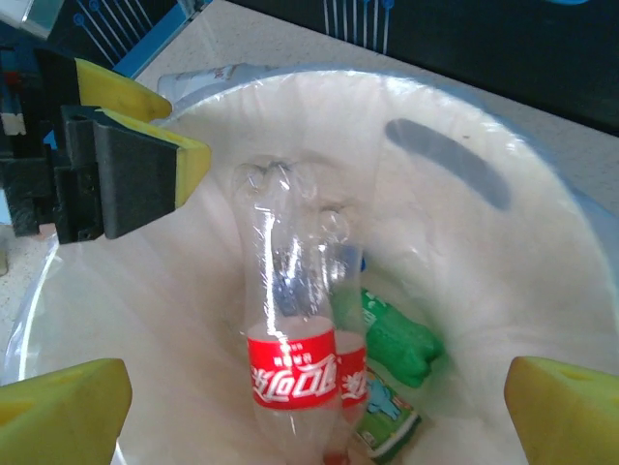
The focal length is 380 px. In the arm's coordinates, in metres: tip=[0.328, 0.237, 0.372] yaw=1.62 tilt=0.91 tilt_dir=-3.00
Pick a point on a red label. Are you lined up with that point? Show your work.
Red label: pixel (287, 339)
Going straight down, the gripper lands at: (350, 404)
Gap right in the image ≈ -0.036 m
Gap up in the image ≈ 0.037 m
Image right, in the arm's axes = (cos(yaw), sin(yaw)) = (cos(1.62), sin(1.62)) = (-0.049, 0.999)
Image up, in the arm's axes = (-sin(yaw), cos(yaw)) = (-0.999, -0.049)
Move = gap right * image right + gap up * image up = -0.036 * (-0.049, 0.999) + 0.037 * (-0.999, -0.049) = (-0.035, -0.038) m
Goal = tip + move = (0.328, 0.237) + (-0.035, -0.038) = (0.293, 0.199) m
Length of the move = sqrt((-0.035)^2 + (-0.038)^2) = 0.052 m
Lined up (within 0.02 m)? 0.052 >= 0.02, so no
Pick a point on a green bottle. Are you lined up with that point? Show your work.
Green bottle: pixel (397, 343)
Going straight down, the gripper lands at: (350, 404)
Gap right in the image ≈ 0.047 m
Gap up in the image ≈ 0.059 m
Image right, in the arm's axes = (cos(yaw), sin(yaw)) = (cos(1.62), sin(1.62)) = (-0.049, 0.999)
Image up, in the arm's axes = (-sin(yaw), cos(yaw)) = (-0.999, -0.049)
Move = gap right * image right + gap up * image up = 0.047 * (-0.049, 0.999) + 0.059 * (-0.999, -0.049) = (-0.061, 0.044) m
Goal = tip + move = (0.328, 0.237) + (-0.061, 0.044) = (0.267, 0.281) m
Length of the move = sqrt((-0.061)^2 + 0.044^2) = 0.075 m
Lined up (within 0.02 m)? 0.075 >= 0.02, so no
